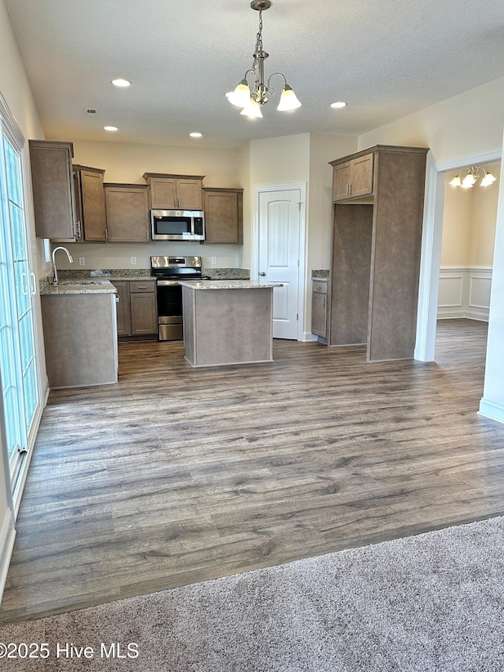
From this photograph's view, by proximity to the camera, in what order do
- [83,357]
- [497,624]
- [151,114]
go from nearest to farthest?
[497,624] → [83,357] → [151,114]

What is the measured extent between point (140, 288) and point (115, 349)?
91.8 inches

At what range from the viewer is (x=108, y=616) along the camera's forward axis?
5.26 ft

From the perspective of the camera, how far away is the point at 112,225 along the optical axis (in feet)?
21.9

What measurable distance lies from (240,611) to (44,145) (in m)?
4.02

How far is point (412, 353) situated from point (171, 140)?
444 centimetres

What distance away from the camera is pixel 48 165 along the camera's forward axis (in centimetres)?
413

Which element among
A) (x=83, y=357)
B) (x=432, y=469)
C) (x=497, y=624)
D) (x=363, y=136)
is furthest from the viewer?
(x=363, y=136)

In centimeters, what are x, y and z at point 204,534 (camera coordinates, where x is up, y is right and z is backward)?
(-89, -21, -210)

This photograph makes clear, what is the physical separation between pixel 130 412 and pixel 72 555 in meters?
1.79

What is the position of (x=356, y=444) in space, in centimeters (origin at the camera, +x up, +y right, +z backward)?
(-72, 69, -308)

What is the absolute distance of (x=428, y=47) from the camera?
3.65 m

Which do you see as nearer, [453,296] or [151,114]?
[151,114]

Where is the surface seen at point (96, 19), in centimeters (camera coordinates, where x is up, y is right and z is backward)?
(217, -106, -318)

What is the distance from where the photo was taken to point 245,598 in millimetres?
1688

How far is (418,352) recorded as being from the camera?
558cm

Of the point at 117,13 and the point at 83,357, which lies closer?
the point at 117,13

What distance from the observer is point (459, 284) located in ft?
29.6

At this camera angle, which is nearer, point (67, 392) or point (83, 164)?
point (67, 392)

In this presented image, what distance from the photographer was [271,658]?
4.72ft

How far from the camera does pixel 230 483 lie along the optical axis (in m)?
2.56

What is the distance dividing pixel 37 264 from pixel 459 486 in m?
3.66

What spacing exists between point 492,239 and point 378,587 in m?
8.17
